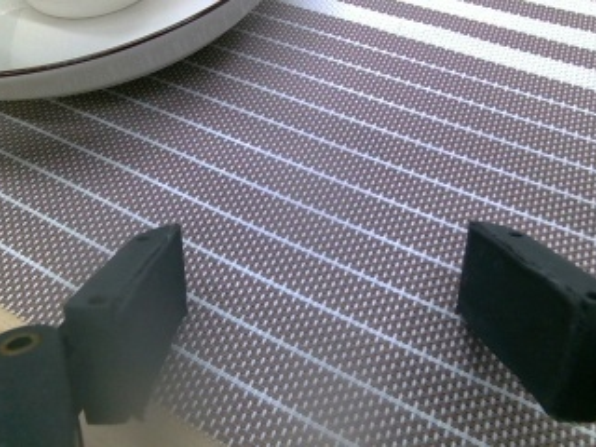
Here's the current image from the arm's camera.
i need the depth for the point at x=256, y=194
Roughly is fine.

approx. 12 centimeters

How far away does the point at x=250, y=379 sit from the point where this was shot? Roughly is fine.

approx. 10 centimeters

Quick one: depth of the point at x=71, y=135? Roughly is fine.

approx. 13 centimeters

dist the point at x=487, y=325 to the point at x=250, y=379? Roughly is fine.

approx. 5 centimeters

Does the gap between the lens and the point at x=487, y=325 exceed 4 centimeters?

yes

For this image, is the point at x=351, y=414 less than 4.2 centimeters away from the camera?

no

